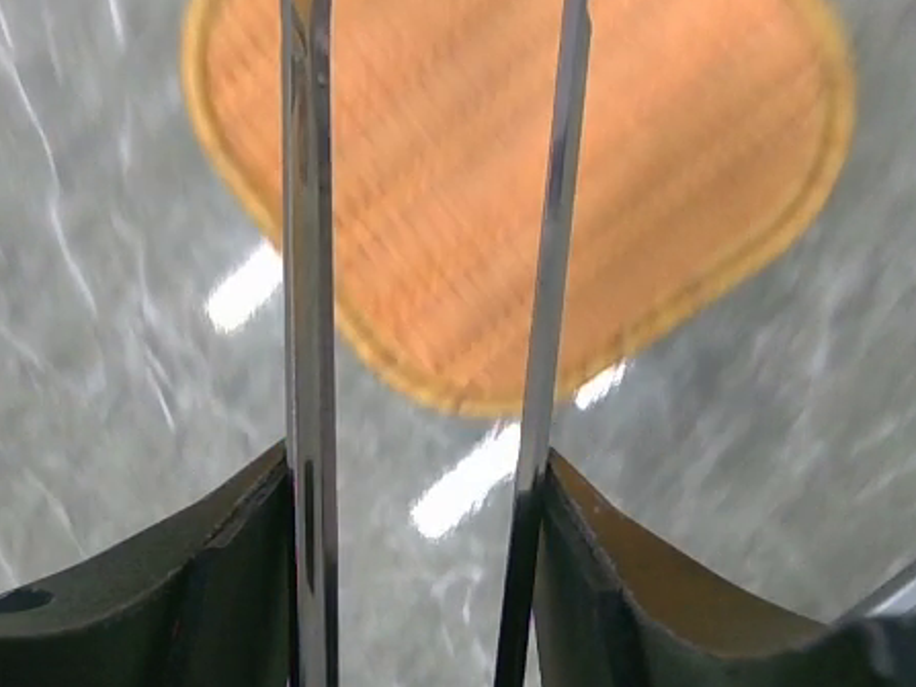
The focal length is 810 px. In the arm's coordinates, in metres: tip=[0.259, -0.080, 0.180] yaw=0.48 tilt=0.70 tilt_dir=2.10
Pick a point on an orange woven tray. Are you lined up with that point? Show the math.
Orange woven tray: at (722, 87)
Where the gripper would land, going straight down: (460, 337)
Offset right in the image ~ 0.090 m
Offset up in the image ~ 0.089 m
Image right, in the arm's axes = (cos(yaw), sin(yaw)) = (cos(0.48), sin(0.48)) = (0.887, 0.462)
Image up, in the arm's axes = (-sin(yaw), cos(yaw)) = (-0.462, 0.887)
Move = offset right * image right + offset up * image up = 0.090 * (0.887, 0.462) + 0.089 * (-0.462, 0.887) = (0.039, 0.121) m
New position = tip + move = (0.259, -0.080) + (0.039, 0.121) = (0.298, 0.041) m
Length of the move = sqrt(0.039**2 + 0.121**2) = 0.127 m
Lined up (within 0.02 m)? 0.127 >= 0.02, so no
